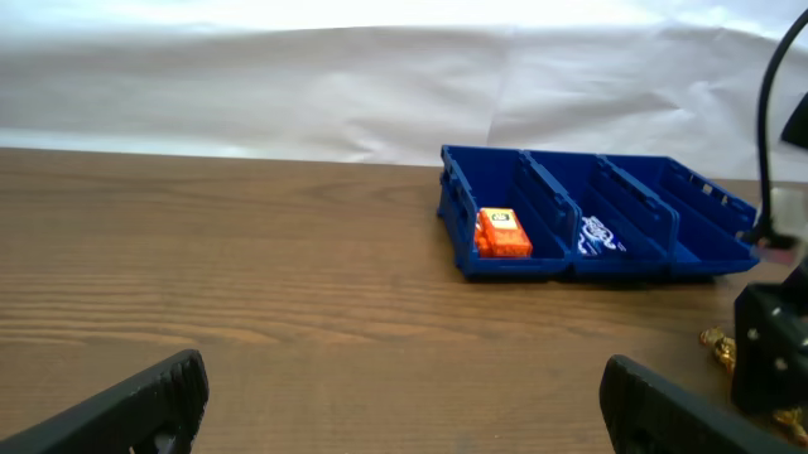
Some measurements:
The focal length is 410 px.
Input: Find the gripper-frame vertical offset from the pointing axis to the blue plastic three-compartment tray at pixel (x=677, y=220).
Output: Down 9.1 cm.
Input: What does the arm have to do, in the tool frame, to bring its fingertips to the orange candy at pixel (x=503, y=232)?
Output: Right 8.5 cm, down 10.5 cm and forward 28.3 cm.
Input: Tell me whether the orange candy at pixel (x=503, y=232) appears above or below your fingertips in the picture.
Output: Above.
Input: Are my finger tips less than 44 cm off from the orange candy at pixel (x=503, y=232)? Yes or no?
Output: Yes.
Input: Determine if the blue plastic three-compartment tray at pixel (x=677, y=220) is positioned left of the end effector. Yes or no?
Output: No.
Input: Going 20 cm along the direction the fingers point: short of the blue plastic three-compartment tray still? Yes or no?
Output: Yes.
